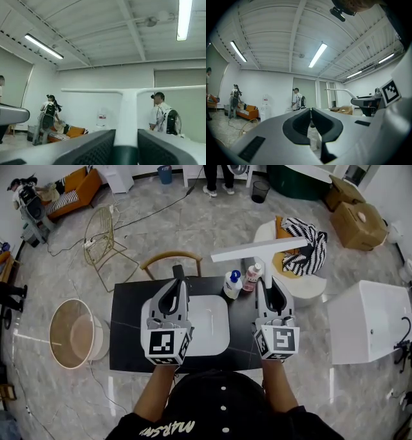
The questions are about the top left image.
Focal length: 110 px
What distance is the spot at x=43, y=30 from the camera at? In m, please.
2.23 m
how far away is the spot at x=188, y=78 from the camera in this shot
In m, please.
2.20 m
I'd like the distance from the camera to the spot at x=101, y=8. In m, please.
1.65 m
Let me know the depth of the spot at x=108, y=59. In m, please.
3.32 m
